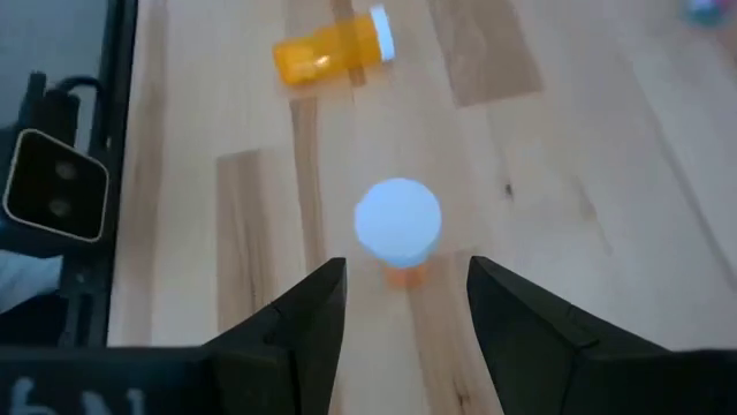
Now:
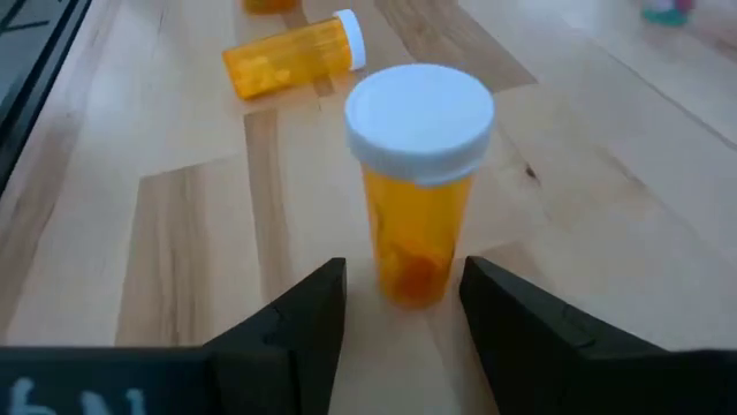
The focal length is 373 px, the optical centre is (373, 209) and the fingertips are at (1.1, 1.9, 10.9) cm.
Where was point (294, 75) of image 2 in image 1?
[332, 67]
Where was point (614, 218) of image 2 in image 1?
[560, 236]
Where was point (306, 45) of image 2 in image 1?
[343, 40]
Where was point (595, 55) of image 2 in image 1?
[610, 63]
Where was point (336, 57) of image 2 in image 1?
[368, 52]
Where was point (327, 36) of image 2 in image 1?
[361, 33]
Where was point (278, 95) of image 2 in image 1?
[318, 82]
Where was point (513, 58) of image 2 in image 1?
[531, 57]
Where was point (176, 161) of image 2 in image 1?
[242, 143]
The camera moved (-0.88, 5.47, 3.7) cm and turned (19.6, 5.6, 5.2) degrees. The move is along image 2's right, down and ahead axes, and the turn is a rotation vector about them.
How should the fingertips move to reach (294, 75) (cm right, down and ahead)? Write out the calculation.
In image 1: (332, 67)
Lens distortion: small
Corrected for the turn = (332, 67) rotated by (-19.6, -5.6, -5.2) degrees = (292, 205)
Parallax in y = 205 - 75 = 130 px
Pixels from centre = 205 - 209 = -4 px
Depth = (focal length * move down - pixels from centre * move ahead) / parallax = (373 * 5.47 - (-4) * 3.7) / 130 = (2040.31 - (-14.8)) / 130 = 2055.11 / 130 = 15.8 cm
Right of the camera = (x - centre x) * depth / focal length = (294 - 373) * 15.8 / 373 = -3.3 cm
Down from the camera = (y - centre y) * depth / focal length = (75 - 209) * 15.8 / 373 = -5.7 cm
Offset = (right, down, depth) - fingertips = (-3.3, -5.7, 15.8) - (1.1, 1.9, 10.9) = (-4.4, -7.6, 4.9) cm
If I closed now, would that point be between the fingertips? no
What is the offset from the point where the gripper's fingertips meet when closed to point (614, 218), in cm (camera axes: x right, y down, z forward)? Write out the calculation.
In image 1: (560, 236)
Lens distortion: small
Corrected for the turn = (560, 236) rotated by (-19.6, -5.6, -5.2) degrees = (536, 352)
Parallax in y = 352 - 218 = 134 px
Pixels from centre = 352 - 209 = 143 px
Depth = (focal length * move down - pixels from centre * move ahead) / parallax = (373 * 5.47 - 143 * 3.7) / 134 = (2040.31 - 529.1) / 134 = 1511.21 / 134 = 11.3 cm
Right of the camera = (x - centre x) * depth / focal length = (614 - 373) * 11.3 / 373 = 7.3 cm
Down from the camera = (y - centre y) * depth / focal length = (218 - 209) * 11.3 / 373 = 0.3 cm
Offset = (right, down, depth) - fingertips = (7.3, 0.3, 11.3) - (1.1, 1.9, 10.9) = (6.2, -1.6, 0.4) cm
If I closed now, would that point be between the fingertips? no
